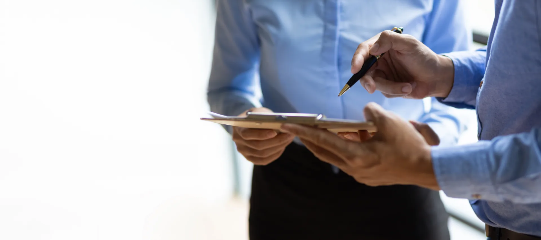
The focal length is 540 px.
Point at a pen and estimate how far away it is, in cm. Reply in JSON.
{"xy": [365, 67], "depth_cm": 81.2}
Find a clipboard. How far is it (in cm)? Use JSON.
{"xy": [292, 118], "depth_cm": 67.2}
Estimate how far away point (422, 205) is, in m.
1.006
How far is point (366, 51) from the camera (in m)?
0.807
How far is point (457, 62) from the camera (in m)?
0.843
